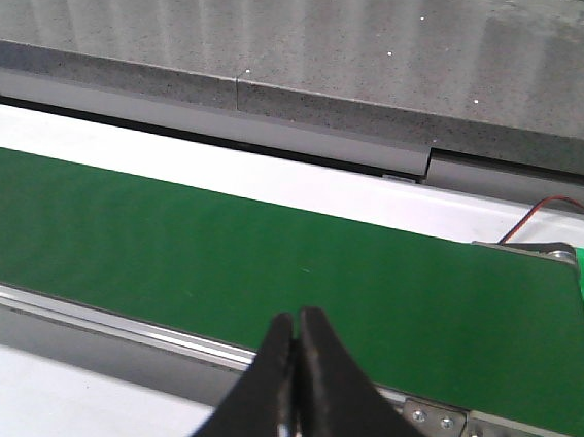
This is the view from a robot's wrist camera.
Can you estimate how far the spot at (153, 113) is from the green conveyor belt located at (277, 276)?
36.8 centimetres

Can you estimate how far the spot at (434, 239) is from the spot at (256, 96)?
28.1 centimetres

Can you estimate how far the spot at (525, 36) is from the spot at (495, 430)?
66.8 centimetres

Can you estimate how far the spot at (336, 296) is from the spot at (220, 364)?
8.9 centimetres

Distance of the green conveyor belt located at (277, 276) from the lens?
36.2 centimetres

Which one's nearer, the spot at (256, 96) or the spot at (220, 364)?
the spot at (220, 364)

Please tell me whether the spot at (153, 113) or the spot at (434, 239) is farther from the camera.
the spot at (153, 113)

